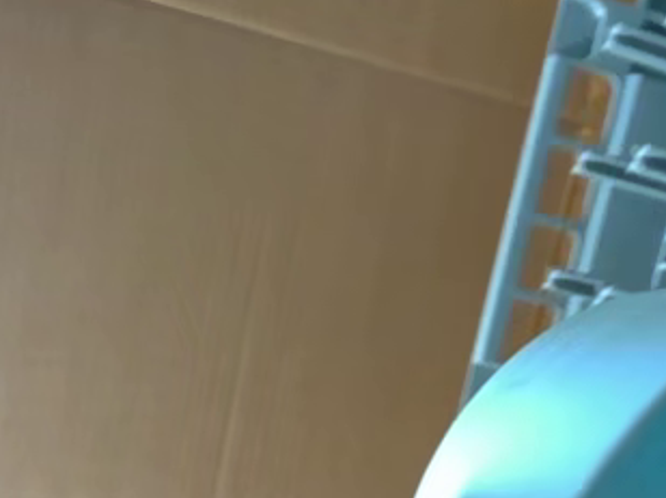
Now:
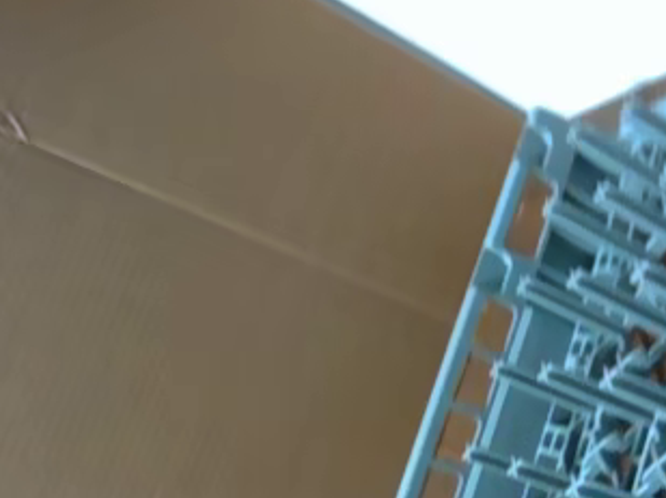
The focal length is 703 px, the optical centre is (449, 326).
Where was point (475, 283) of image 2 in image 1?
[554, 50]
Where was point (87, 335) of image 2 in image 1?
[134, 182]
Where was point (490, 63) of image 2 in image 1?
out of view
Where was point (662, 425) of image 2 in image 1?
out of view
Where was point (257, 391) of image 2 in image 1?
[331, 225]
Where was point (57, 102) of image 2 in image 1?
out of view
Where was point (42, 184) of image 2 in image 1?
[46, 11]
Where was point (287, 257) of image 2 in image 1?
[342, 60]
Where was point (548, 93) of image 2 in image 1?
out of view
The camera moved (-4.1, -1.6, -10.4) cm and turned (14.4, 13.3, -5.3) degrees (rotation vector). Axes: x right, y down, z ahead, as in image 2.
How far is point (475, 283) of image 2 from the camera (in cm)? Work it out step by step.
In image 1: (554, 50)
Lens distortion: small
With the camera's turn undone = (554, 50) rotated by (-14.4, -13.3, 5.3) degrees = (403, 244)
Disparity in x = 403 - 475 = -72 px
Pixels from centre = 403 - 449 = -46 px
Depth = (focal length × move right - pixels from centre × move ahead) / disparity = (703 × (-4.1) - (-46) × (-10.4)) / (-72) = (-2882.3 - 478.4) / (-72) = -3360.7 / (-72) = 46.7 cm
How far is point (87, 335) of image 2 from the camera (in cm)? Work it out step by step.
In image 1: (134, 182)
Lens distortion: small
With the camera's turn undone = (134, 182) rotated by (-14.4, -13.3, 5.3) degrees = (-68, 314)
Disparity in x = -68 - 87 = -155 px
Pixels from centre = -68 - 449 = -517 px
Depth = (focal length × move right - pixels from centre × move ahead) / disparity = (703 × (-4.1) - (-517) × (-10.4)) / (-155) = (-2882.3 - 5376.8) / (-155) = -8259.1 / (-155) = 53.3 cm
